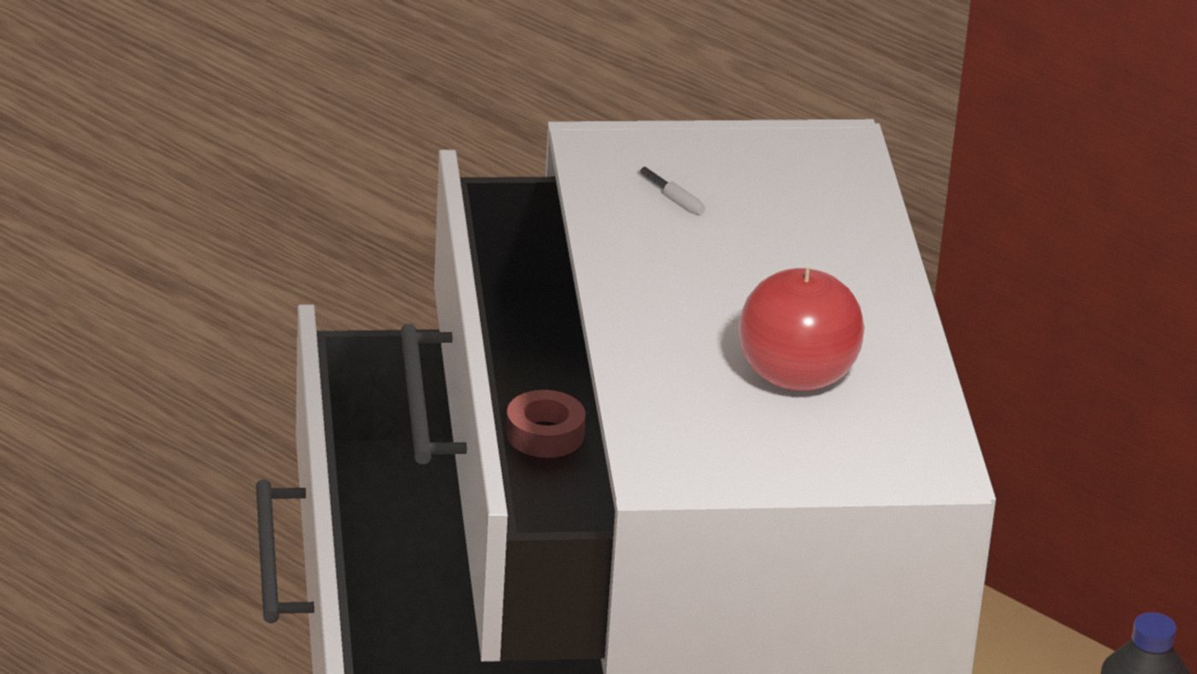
Going straight from the spot at pixel (598, 117) to the plug located at (675, 192) covers 238 cm.
Going straight from the spot at pixel (445, 645) to the spot at pixel (32, 37) covers 261 cm.
The distance from the camera to the plug located at (675, 192) comes out to 283 cm.
From the camera's viewpoint, the farther of the spot at pixel (391, 429) and the spot at pixel (32, 37) is the spot at pixel (32, 37).
The z-distance from the camera to the spot at pixel (445, 645) is 283 cm.
The distance between the lens and the spot at pixel (422, 165) is 508 cm.
Between the spot at pixel (598, 117) and the spot at pixel (464, 359), the nearer to the camera turns out to be the spot at pixel (464, 359).
The distance from the camera to the spot at pixel (378, 673) is 280 cm.
